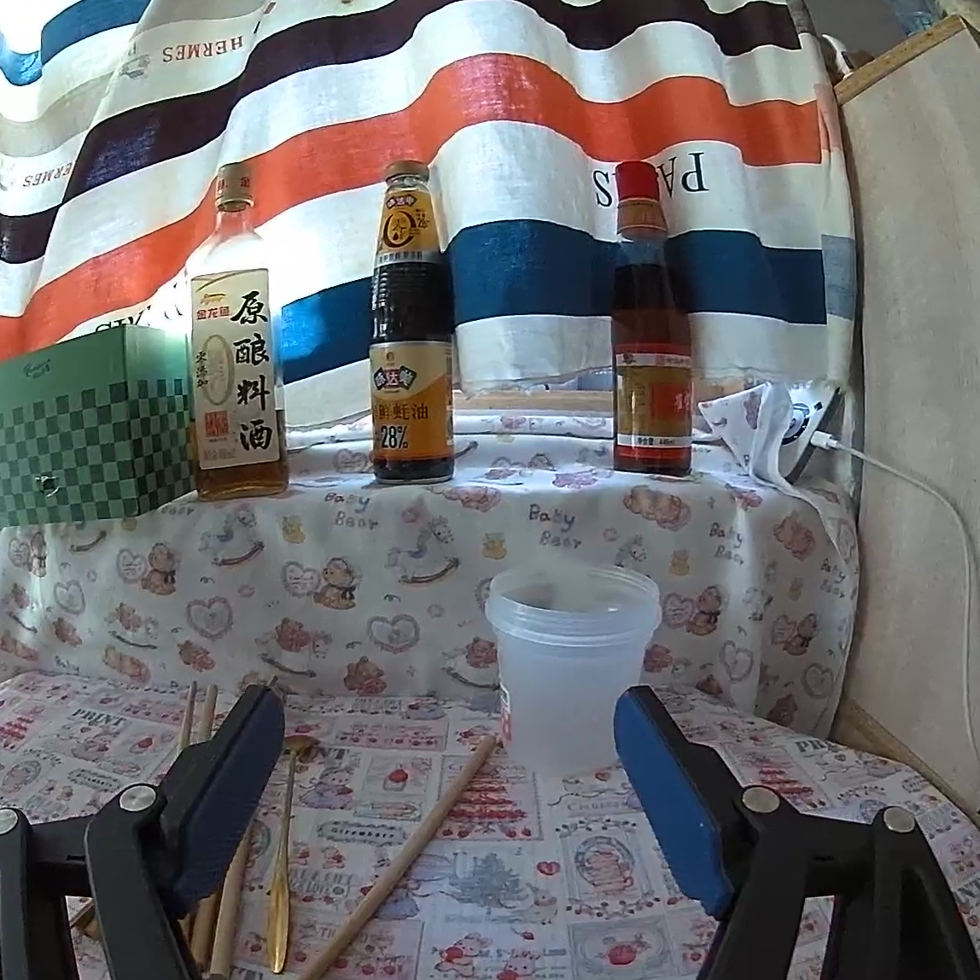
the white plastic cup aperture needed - 8 centimetres
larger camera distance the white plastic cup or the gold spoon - The white plastic cup
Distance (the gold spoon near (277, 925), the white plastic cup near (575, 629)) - 19 centimetres
